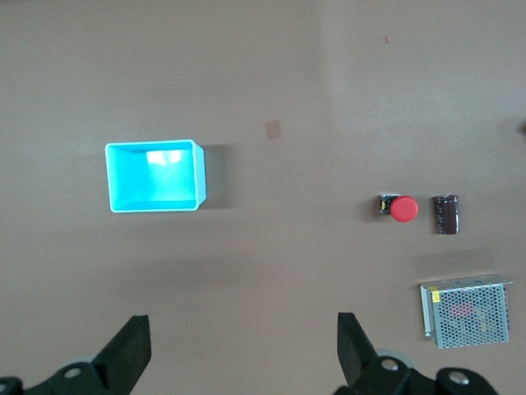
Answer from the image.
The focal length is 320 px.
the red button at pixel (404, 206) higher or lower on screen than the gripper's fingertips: higher
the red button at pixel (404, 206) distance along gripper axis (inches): 11.8
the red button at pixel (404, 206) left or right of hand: right
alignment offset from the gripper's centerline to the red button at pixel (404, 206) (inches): right by 8.3, up by 1.1
